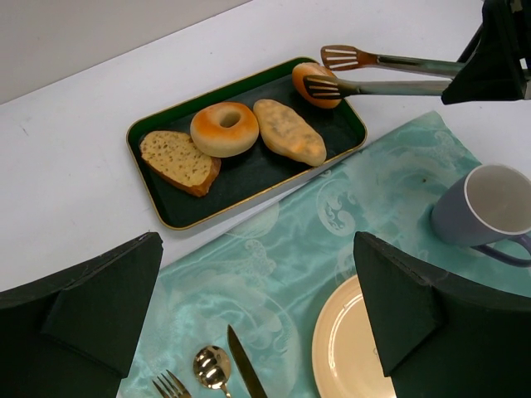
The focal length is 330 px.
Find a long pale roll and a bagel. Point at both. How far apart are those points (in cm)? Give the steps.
Long pale roll: pixel (288, 131), depth ~ 43.5 cm
Bagel: pixel (224, 128), depth ~ 42.1 cm
Offset across the image ~ 8.4 cm
Depth offset = 43.5 - 42.1 = 1.4 cm
Straight-line distance = sqrt(offset across the image**2 + depth offset**2) = sqrt(8.4**2 + 1.4**2) = 8.5 cm
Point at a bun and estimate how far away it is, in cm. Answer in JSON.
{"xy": [299, 75], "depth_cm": 46.8}
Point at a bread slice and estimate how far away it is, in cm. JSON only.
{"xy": [177, 160], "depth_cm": 44.5}
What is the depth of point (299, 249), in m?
0.420
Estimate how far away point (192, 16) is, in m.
0.552
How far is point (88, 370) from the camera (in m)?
0.094
